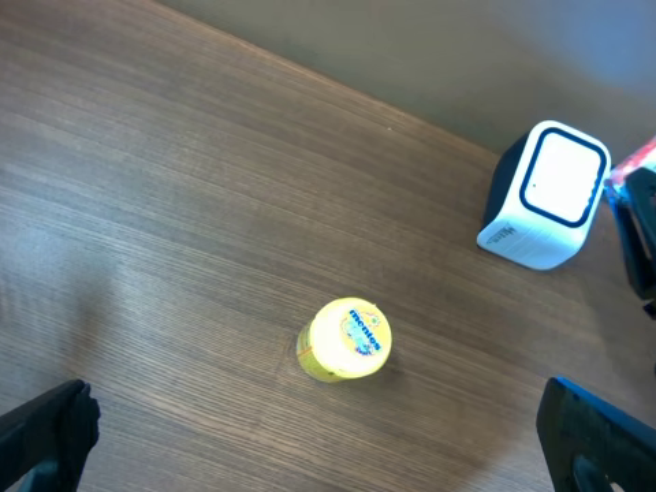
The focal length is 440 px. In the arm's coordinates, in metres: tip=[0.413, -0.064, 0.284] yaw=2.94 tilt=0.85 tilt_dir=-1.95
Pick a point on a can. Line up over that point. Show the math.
Can: at (346, 339)
Where the gripper would land: (241, 415)
Offset right in the picture ≈ 0.062 m
Offset up in the picture ≈ 0.048 m
Picture right, in the arm's axes = (cos(yaw), sin(yaw)) = (cos(2.94), sin(2.94)) = (-0.980, 0.200)
Picture up, in the arm's axes = (-sin(yaw), cos(yaw)) = (-0.200, -0.980)
Move = offset right · picture right + offset up · picture up = 0.062 · (-0.980, 0.200) + 0.048 · (-0.200, -0.980) = (-0.070, -0.035) m
Goal = tip + move = (0.413, -0.064) + (-0.070, -0.035) = (0.343, -0.099) m
Length of the move = √((-0.070)² + (-0.035)²) = 0.078 m
Lined up before moving (within 0.02 m)? 0.078 ≥ 0.02, so no
